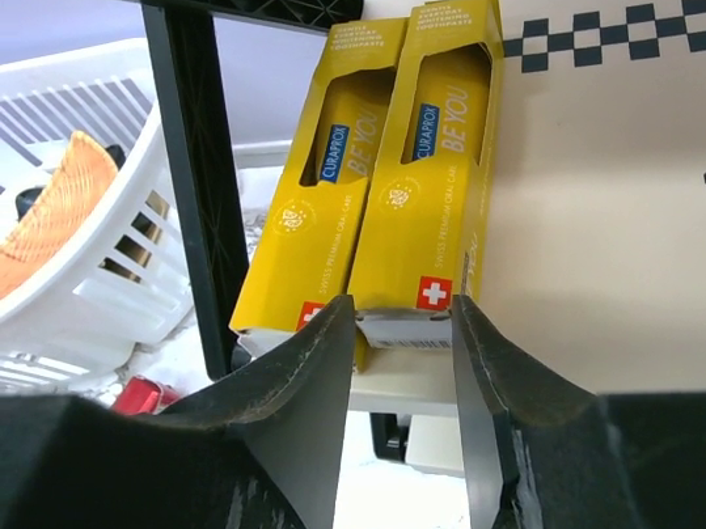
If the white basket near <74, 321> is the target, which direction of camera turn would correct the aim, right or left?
Left.
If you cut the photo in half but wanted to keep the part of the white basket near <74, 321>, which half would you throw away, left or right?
Right.
